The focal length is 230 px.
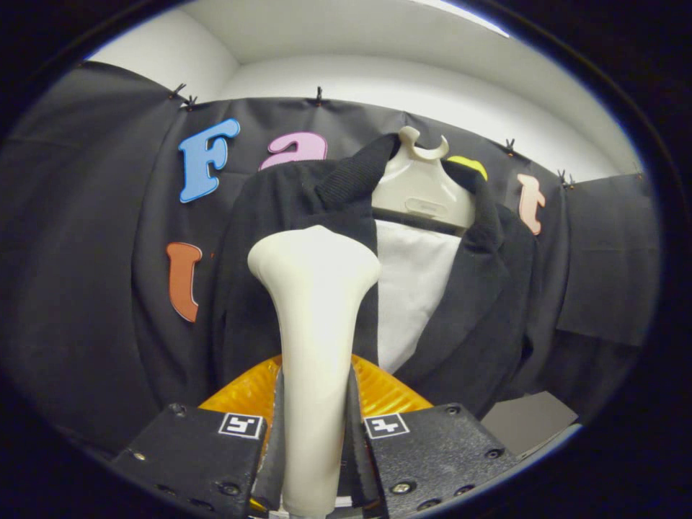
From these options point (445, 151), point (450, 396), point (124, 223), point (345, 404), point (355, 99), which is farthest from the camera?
point (355, 99)

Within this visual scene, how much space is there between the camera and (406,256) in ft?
0.724

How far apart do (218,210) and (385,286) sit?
0.628 m

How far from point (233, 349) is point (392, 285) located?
0.167m

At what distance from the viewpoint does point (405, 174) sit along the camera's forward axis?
241mm

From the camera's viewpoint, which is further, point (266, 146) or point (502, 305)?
point (266, 146)

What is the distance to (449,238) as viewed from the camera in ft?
0.725

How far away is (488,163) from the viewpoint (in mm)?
687

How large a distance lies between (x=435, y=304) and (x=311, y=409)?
0.521 feet

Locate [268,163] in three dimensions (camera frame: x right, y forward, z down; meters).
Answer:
(-0.239, 0.653, -0.352)

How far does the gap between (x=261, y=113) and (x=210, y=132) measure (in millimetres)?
207

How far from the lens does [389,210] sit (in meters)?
0.230

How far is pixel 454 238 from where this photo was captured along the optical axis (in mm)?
221

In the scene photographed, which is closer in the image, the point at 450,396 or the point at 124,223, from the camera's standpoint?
the point at 450,396

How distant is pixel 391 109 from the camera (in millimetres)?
692

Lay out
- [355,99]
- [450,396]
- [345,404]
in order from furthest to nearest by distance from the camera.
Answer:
[355,99], [450,396], [345,404]

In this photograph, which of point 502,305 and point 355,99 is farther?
point 355,99

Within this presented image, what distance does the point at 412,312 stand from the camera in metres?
0.211

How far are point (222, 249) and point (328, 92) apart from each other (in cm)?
90.0

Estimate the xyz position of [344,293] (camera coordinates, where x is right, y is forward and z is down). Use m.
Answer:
(-0.001, 0.125, 0.021)

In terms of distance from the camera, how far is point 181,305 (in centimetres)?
60.8

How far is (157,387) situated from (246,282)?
923 millimetres

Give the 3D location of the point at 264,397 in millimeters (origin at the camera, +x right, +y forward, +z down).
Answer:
(-35, 82, 72)
